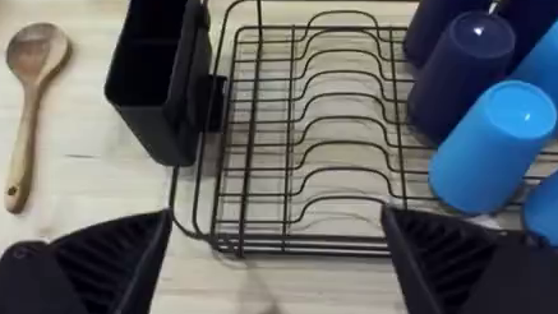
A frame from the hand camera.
Q1. Can you tell how far the point at 37,194 is from the camera?
A1. Approx. 0.465 meters.

Q2. Quick one: depth of the spoon at 28,96?
A2. Approx. 0.516 meters.

Q3. I'd like the distance from the camera to the point at 60,123.
A3. Approx. 0.508 meters.

Q4. Estimate the distance from the camera to the point at 139,132.
A4. Approx. 0.382 meters.

Q5. Work out how far the point at 346,183 is from the camera's viewpoint.
A5. Approx. 0.467 meters.

